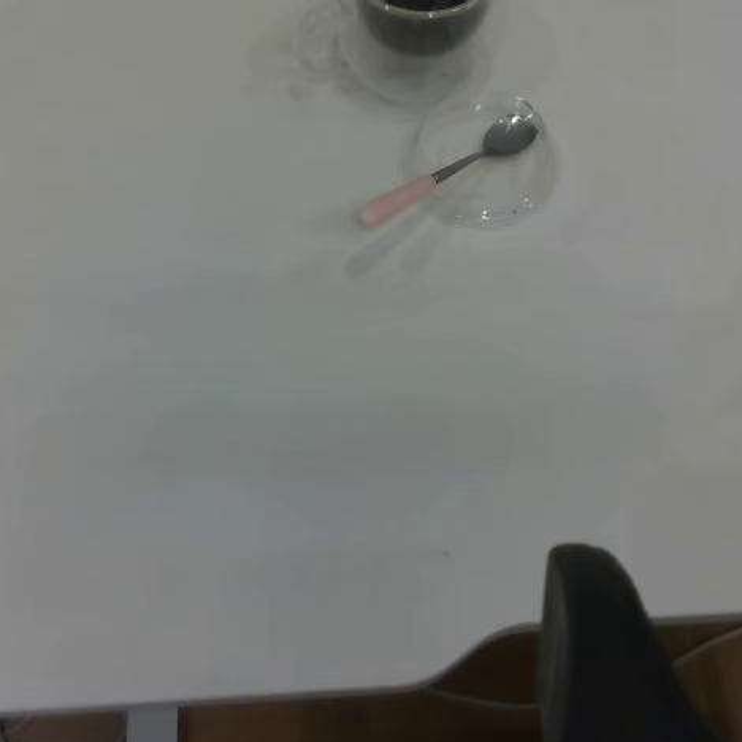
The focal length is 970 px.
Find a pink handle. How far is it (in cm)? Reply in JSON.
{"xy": [420, 189], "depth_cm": 56.1}
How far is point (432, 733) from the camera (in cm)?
111.5
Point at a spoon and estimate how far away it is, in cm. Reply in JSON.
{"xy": [511, 133], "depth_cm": 57.3}
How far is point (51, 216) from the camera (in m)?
0.56
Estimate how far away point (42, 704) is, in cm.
44.7
